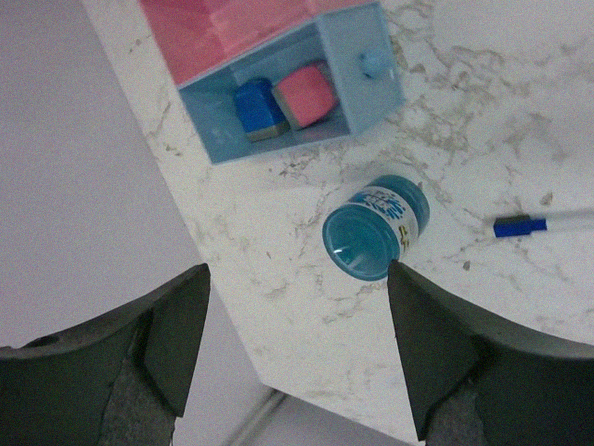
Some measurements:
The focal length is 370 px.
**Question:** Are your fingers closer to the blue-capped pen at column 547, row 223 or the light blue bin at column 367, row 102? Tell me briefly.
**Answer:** That would be the light blue bin.

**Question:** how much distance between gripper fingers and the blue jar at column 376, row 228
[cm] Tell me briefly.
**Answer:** It's 12.6 centimeters.

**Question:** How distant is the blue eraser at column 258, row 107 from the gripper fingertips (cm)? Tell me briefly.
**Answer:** roughly 22.8 centimeters

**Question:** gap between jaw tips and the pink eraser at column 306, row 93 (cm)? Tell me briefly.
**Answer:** roughly 19.1 centimeters

